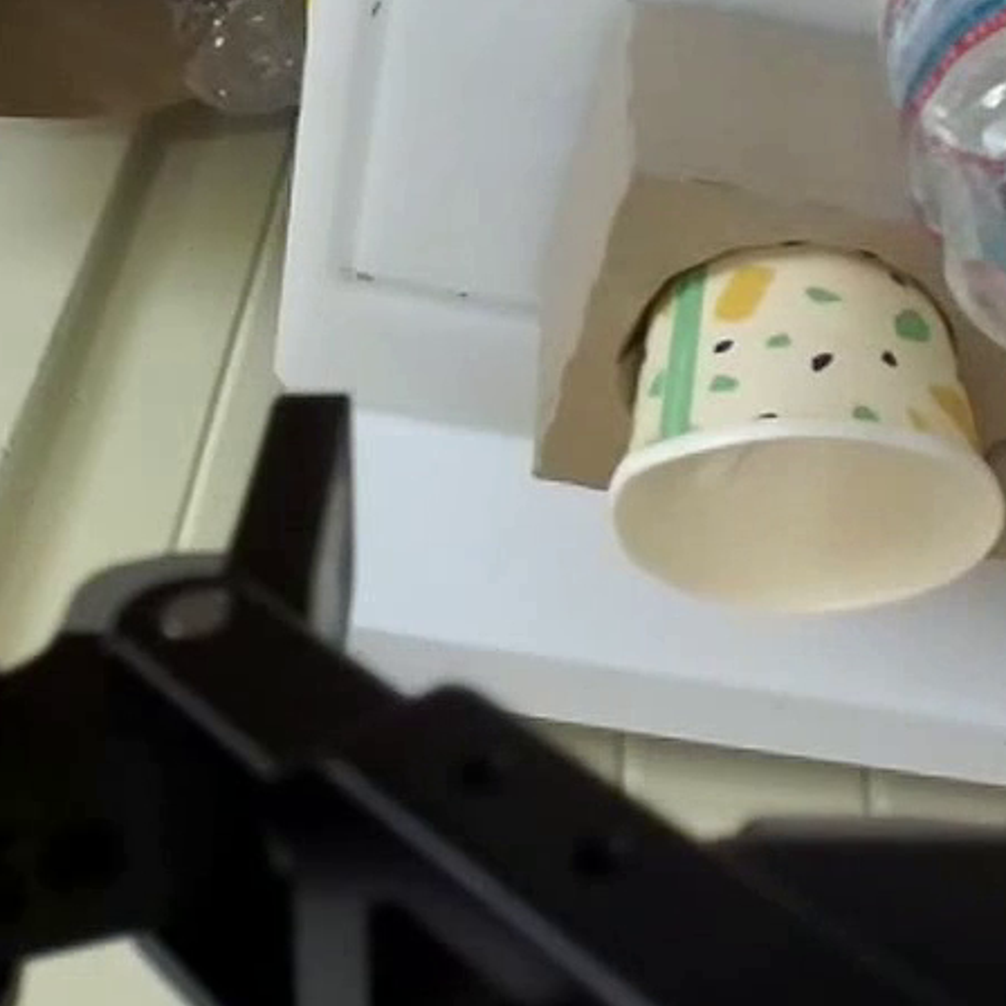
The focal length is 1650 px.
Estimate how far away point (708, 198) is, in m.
0.366
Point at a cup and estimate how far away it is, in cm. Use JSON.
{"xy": [809, 495], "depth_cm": 41.3}
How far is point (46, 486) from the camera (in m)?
0.609
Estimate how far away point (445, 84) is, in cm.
44.5
